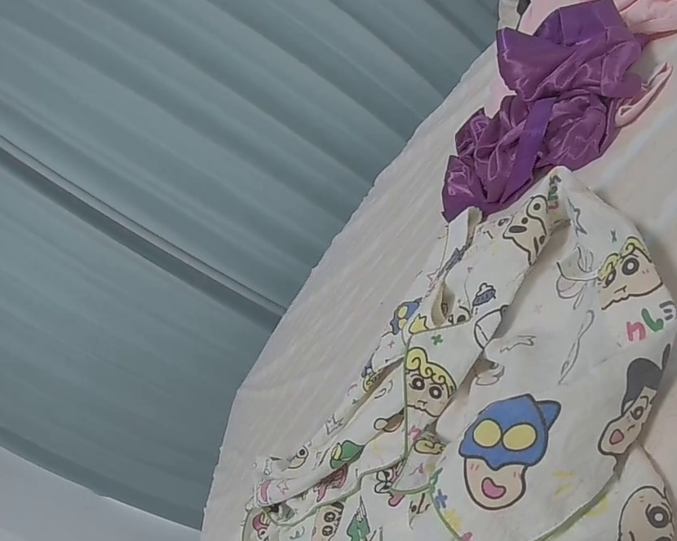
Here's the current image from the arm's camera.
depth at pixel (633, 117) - 0.268 m
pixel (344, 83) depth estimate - 1.465 m
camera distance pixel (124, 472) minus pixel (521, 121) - 1.755 m
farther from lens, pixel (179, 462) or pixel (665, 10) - pixel (179, 462)
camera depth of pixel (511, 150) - 0.353 m
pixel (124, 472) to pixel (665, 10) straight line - 2.655 m
